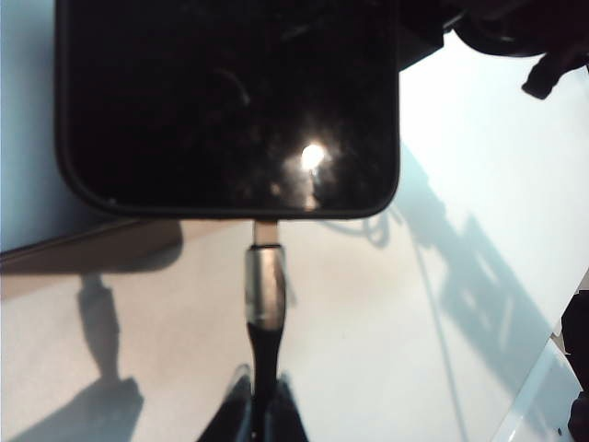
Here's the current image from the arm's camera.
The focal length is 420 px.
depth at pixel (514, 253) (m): 0.380
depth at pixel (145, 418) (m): 0.146
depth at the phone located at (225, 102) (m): 0.095
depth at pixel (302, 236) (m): 0.221
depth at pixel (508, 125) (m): 0.481
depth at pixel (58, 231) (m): 0.130
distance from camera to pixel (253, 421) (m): 0.091
